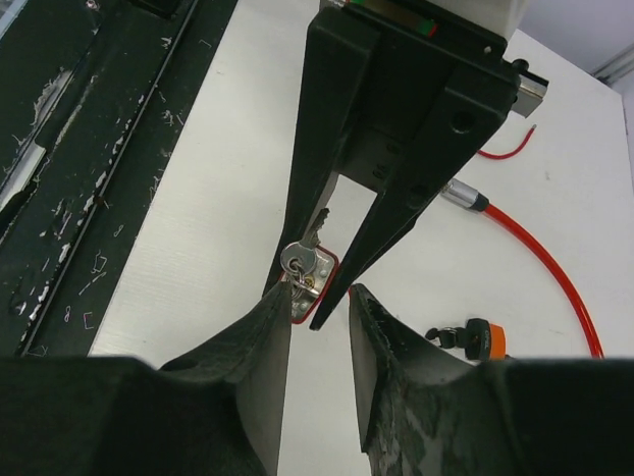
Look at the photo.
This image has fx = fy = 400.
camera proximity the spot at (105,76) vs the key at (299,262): the key at (299,262)
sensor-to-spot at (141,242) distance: 0.343 m
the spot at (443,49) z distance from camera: 0.121 m
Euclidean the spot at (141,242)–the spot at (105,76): 0.164 m
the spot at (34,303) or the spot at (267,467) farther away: the spot at (34,303)
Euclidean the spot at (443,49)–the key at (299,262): 0.092 m
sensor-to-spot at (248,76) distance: 0.439 m
